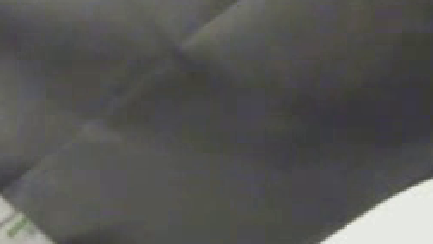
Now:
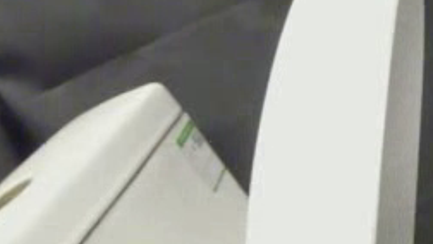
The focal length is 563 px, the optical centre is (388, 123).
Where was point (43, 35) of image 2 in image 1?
out of view
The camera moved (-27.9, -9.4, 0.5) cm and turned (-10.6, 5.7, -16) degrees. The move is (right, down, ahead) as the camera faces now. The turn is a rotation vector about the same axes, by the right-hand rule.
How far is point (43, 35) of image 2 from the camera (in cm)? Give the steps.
Match in image 1: out of view, so can't triangulate
Depth by eye: about 56.6 cm
